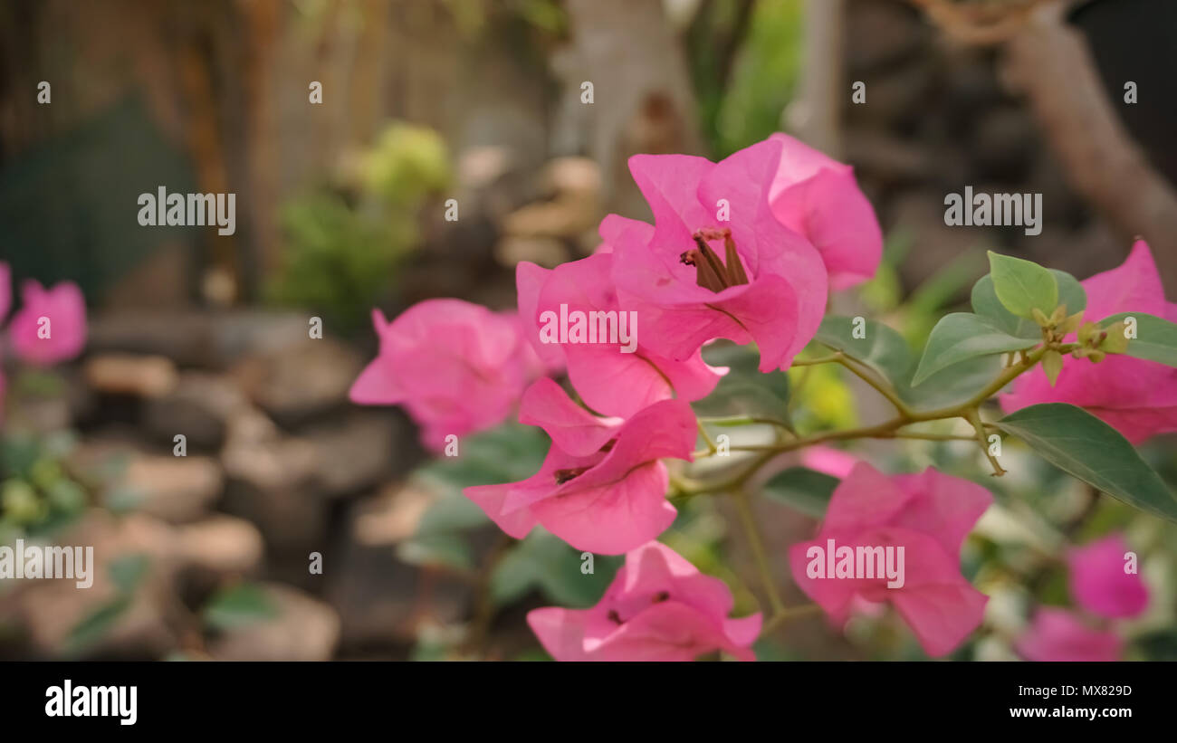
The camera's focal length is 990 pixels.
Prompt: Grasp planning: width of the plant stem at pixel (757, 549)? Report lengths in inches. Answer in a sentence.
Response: The real width of the plant stem at pixel (757, 549) is roughly 0.1 in.

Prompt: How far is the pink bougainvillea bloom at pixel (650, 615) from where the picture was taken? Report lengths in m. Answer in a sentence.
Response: Seen from the camera, the pink bougainvillea bloom at pixel (650, 615) lies at a depth of 0.196 m.

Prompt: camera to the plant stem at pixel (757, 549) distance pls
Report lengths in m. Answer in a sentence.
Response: In this image, the depth of the plant stem at pixel (757, 549) is roughly 0.215 m.

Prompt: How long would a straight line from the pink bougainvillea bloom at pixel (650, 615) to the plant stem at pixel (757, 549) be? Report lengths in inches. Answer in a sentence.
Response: The distance of the pink bougainvillea bloom at pixel (650, 615) from the plant stem at pixel (757, 549) is about 1.3 in.

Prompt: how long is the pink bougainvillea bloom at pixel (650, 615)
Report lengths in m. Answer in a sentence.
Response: At full length, the pink bougainvillea bloom at pixel (650, 615) measures close to 0.046 m.

